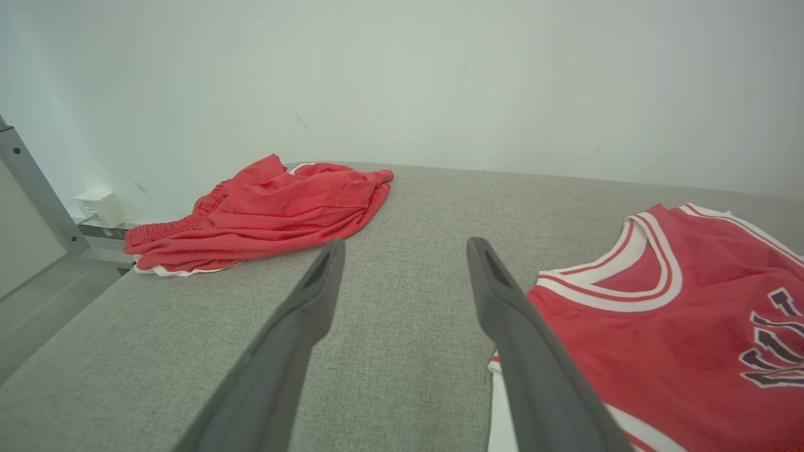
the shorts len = 0.289 meters.
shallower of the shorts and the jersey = The jersey.
